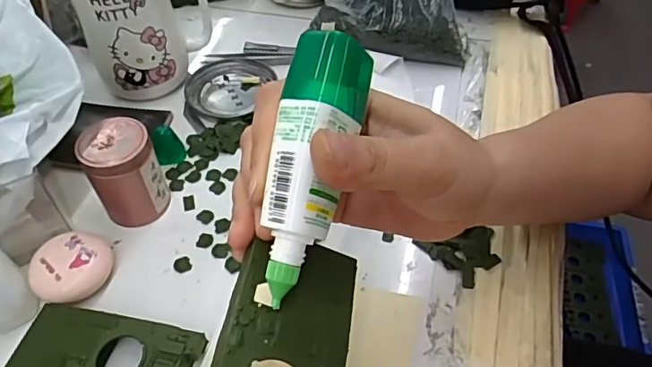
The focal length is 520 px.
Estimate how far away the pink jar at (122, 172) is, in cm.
35.3
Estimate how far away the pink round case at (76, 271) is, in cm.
33.0
